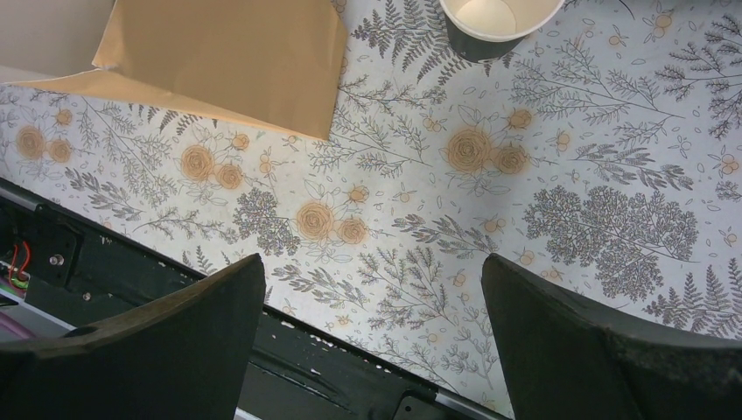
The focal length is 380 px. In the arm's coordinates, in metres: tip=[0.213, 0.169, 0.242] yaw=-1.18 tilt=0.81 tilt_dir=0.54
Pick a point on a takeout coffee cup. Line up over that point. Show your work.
Takeout coffee cup: pixel (478, 35)
Spot straight below the gripper: (412, 214)
Error right in the picture: about 0.052 m
Error up in the picture: about 0.132 m
Picture right, in the arm's axes = (cos(yaw), sin(yaw)) = (cos(-1.18), sin(-1.18)) = (0.381, -0.925)
Picture up, in the arm's axes = (-sin(yaw), cos(yaw)) = (0.925, 0.381)
Move = error right * picture right + error up * picture up = 0.052 * (0.381, -0.925) + 0.132 * (0.925, 0.381) = (0.142, 0.002) m
New position = tip + move = (0.213, 0.169) + (0.142, 0.002) = (0.355, 0.171) m
Length of the move = sqrt(0.142^2 + 0.002^2) = 0.142 m
Lined up before moving (within 0.02 m)? 0.142 >= 0.02, so no
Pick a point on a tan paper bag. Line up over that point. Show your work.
Tan paper bag: pixel (233, 60)
Spot straight below the gripper: (412, 214)
Error right in the picture: about -0.079 m
Error up in the picture: about 0.093 m
Picture right, in the arm's axes = (cos(yaw), sin(yaw)) = (cos(-1.18), sin(-1.18)) = (0.381, -0.925)
Picture up, in the arm's axes = (-sin(yaw), cos(yaw)) = (0.925, 0.381)
Move = error right * picture right + error up * picture up = -0.079 * (0.381, -0.925) + 0.093 * (0.925, 0.381) = (0.056, 0.109) m
New position = tip + move = (0.213, 0.169) + (0.056, 0.109) = (0.269, 0.278) m
Length of the move = sqrt(0.056^2 + 0.109^2) = 0.123 m
Lined up before moving (within 0.02 m)? 0.123 >= 0.02, so no
